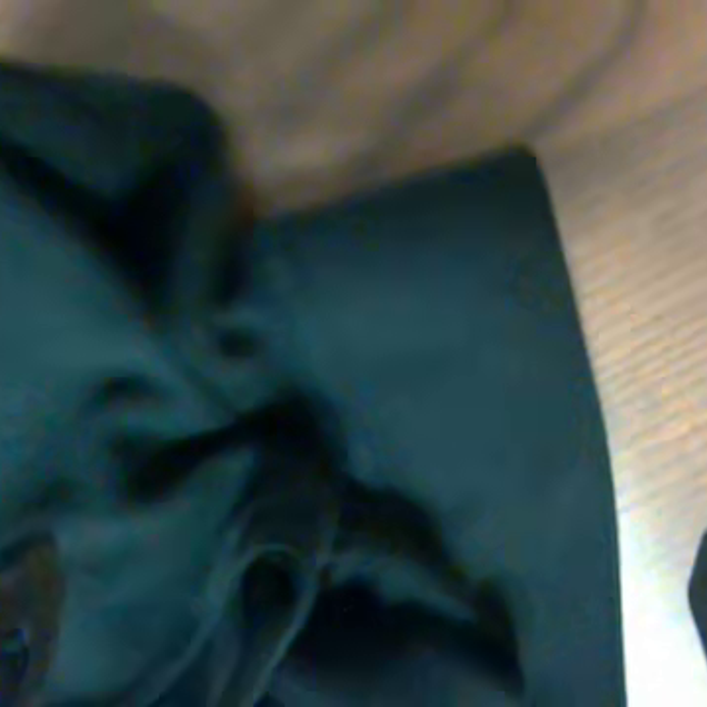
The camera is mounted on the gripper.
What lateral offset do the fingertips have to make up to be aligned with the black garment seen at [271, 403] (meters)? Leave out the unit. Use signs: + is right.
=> -0.027
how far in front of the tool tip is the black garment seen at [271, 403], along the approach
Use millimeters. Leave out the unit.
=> 75
